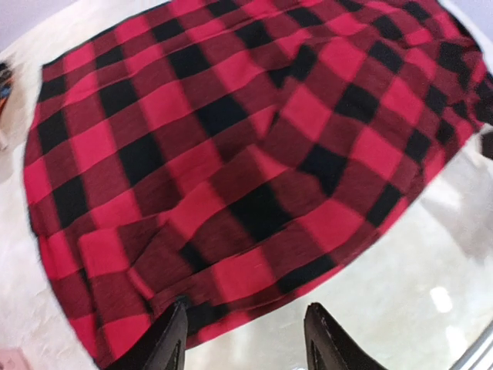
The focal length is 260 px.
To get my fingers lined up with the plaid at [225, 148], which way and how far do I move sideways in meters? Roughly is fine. Left: 0.02 metres
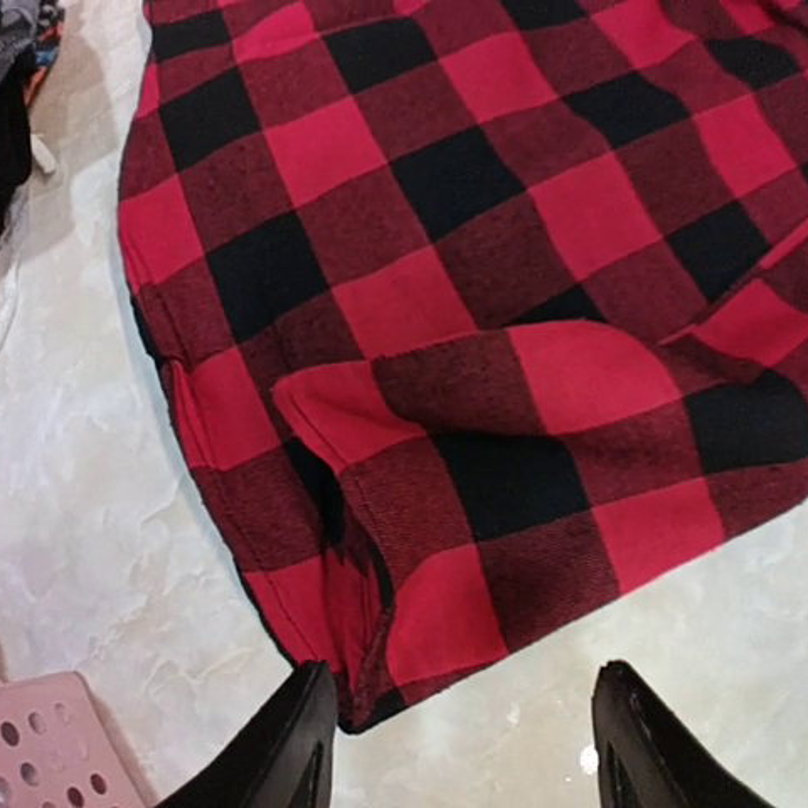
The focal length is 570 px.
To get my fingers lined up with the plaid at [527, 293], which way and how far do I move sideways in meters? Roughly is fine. Right: 0.02 metres
